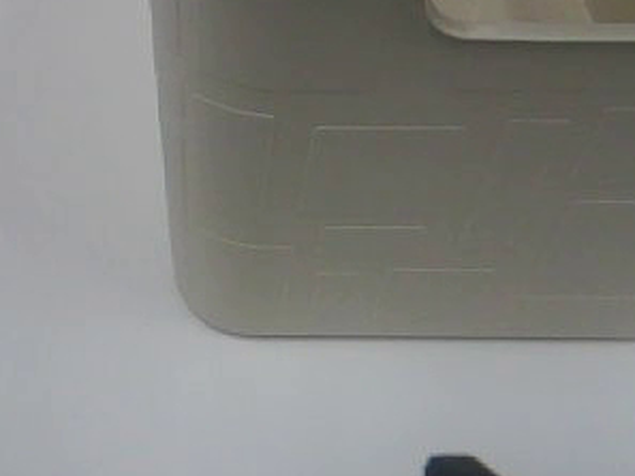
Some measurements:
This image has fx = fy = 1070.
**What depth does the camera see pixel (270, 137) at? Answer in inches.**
11.1 inches.

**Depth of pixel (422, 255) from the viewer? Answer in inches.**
13.1 inches.

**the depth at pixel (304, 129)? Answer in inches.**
11.0 inches.

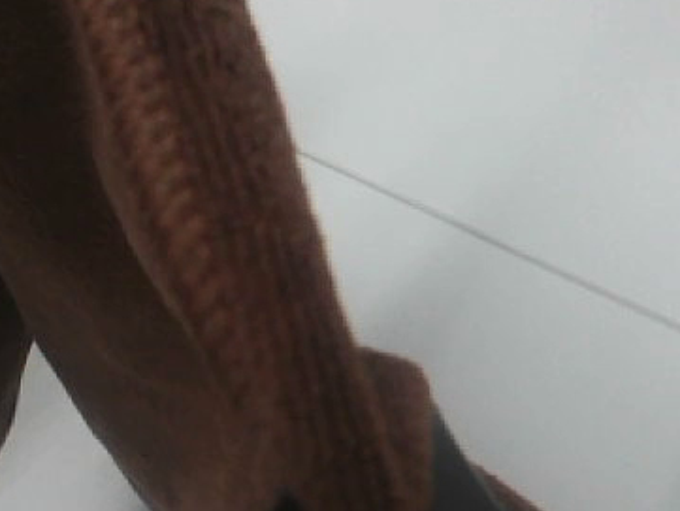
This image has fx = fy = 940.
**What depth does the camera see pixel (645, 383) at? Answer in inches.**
14.7 inches.

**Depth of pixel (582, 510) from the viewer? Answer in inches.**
13.3 inches.

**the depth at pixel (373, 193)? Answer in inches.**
16.8 inches.

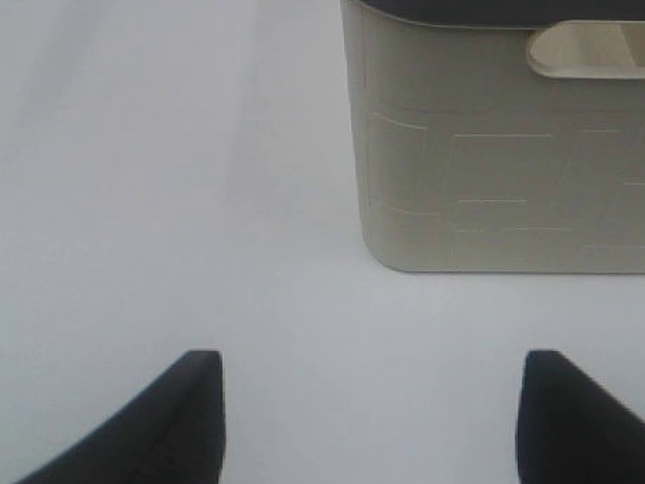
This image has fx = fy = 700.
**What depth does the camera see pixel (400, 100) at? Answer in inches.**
10.3 inches.

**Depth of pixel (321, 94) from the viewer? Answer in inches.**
18.0 inches.

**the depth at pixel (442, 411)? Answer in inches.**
12.7 inches.

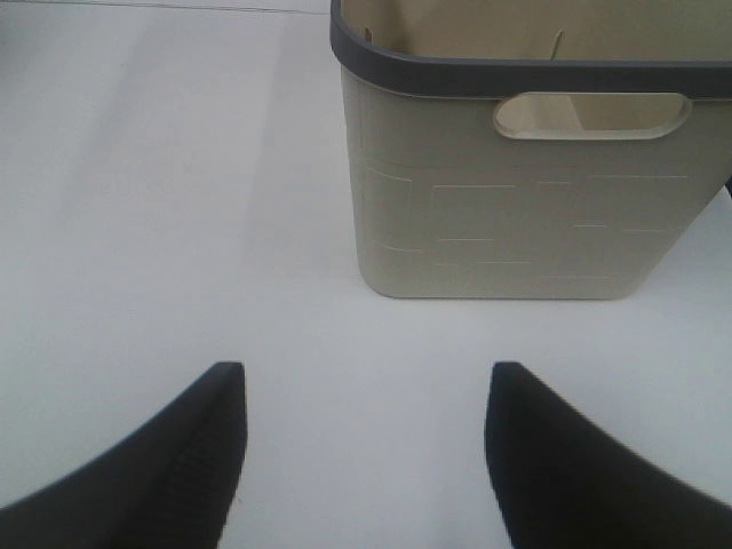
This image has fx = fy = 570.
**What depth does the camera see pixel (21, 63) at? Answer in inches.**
20.7 inches.

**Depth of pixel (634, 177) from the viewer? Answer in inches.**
10.6 inches.

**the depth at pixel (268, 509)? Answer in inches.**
11.4 inches.

